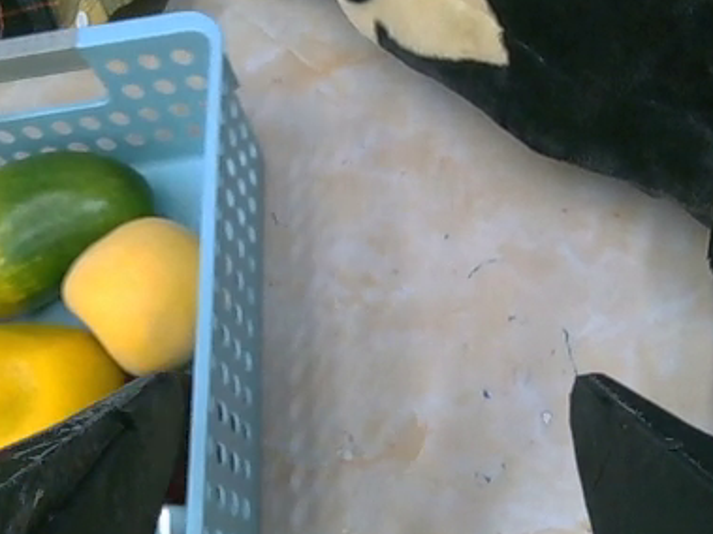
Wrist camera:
So how far away from us is point (288, 179) in this picture? about 366 mm
What's the depth to point (508, 294)? about 317 mm
Between point (597, 277) and point (285, 158), which is at greater depth? point (285, 158)
Work out how far point (384, 262) is from the camera's viewpoint. about 336 mm
